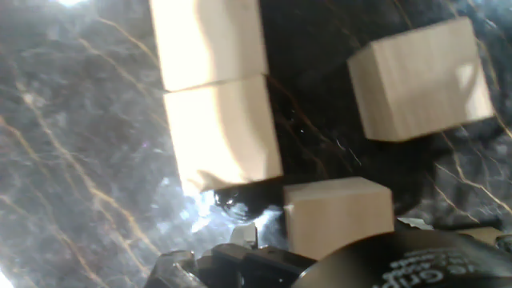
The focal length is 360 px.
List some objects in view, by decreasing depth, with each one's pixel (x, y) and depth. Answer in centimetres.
light wooden block: [323, 218]; 21.1 cm
light wooden block: [409, 85]; 21.0 cm
light wooden block: [223, 135]; 20.7 cm
light wooden block: [199, 42]; 20.6 cm

